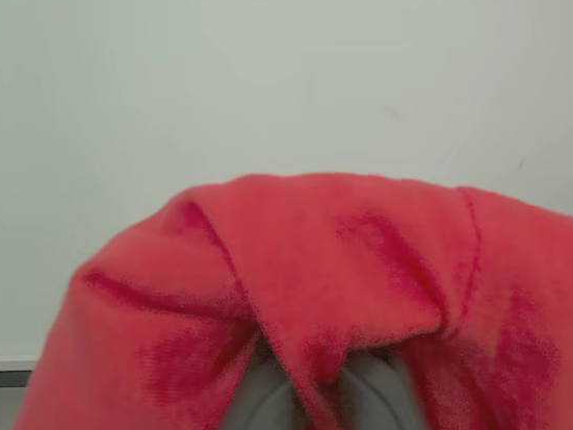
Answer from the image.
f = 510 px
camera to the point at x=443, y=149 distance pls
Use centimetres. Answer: about 64.2 centimeters
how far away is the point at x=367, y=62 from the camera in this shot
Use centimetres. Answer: about 60.6 centimeters
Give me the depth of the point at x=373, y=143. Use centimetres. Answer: about 64.9 centimeters
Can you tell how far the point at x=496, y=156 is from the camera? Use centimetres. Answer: about 63.8 centimeters
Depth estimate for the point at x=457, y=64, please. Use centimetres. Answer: about 59.3 centimeters
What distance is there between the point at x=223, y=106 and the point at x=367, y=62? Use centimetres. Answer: about 18.8 centimeters
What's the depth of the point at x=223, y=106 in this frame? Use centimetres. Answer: about 65.2 centimeters
